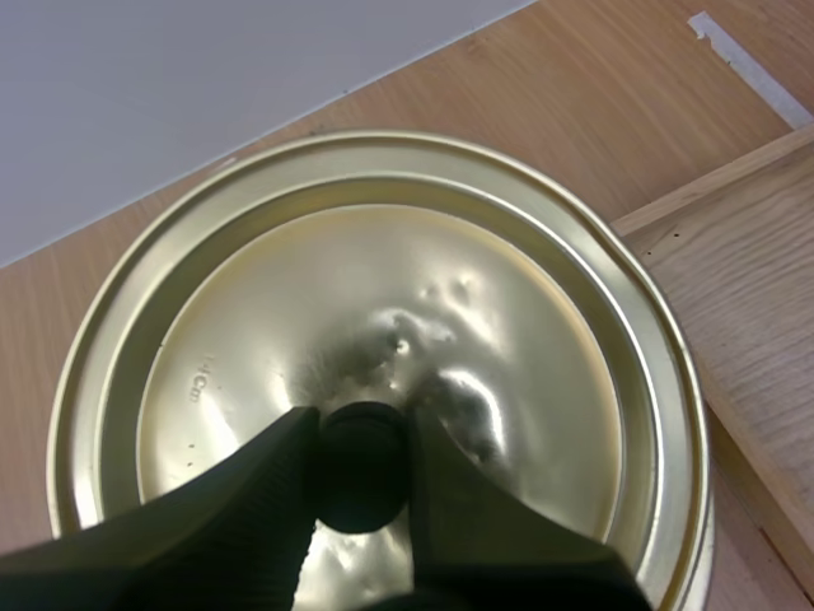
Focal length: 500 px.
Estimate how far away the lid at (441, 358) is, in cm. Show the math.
Actual span ≈ 16.7 cm
Opposite edges: (87, 315), (697, 390)
Span in the image = √((697 - 87)² + (390 - 315)²) = 615 px
Distance from the camera = focal length × actual span / span in the image = 500 × 16.7 / 615 = 13.6 cm
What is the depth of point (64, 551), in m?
0.06
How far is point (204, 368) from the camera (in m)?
0.14
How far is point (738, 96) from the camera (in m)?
0.25
